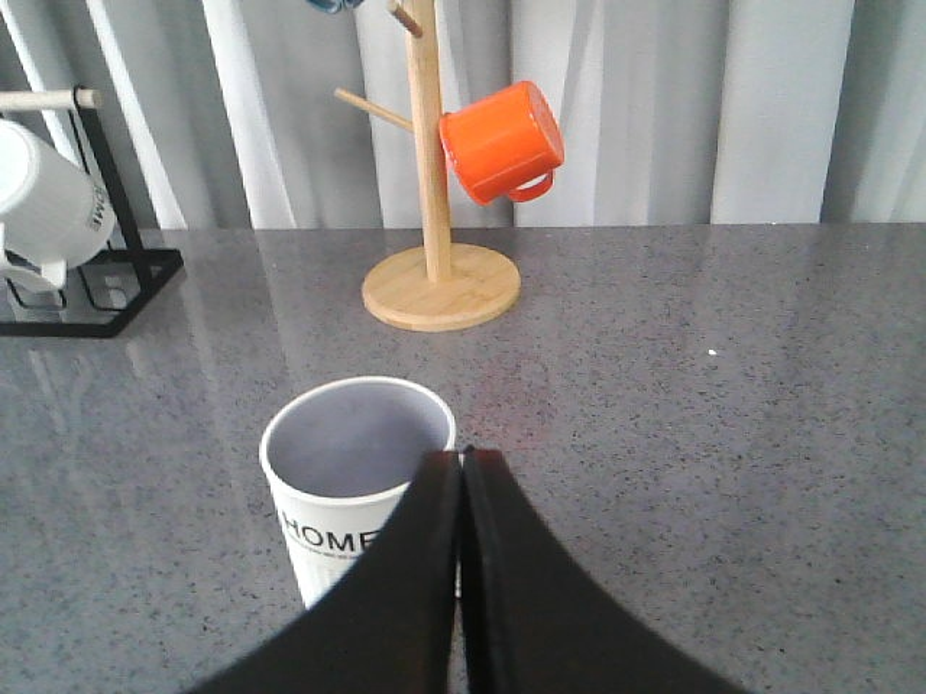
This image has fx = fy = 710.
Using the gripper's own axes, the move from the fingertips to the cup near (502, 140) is 2 cm to the right, 2 cm up and 42 cm forward.
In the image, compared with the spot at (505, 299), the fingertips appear lower.
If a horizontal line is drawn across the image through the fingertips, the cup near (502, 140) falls above it.
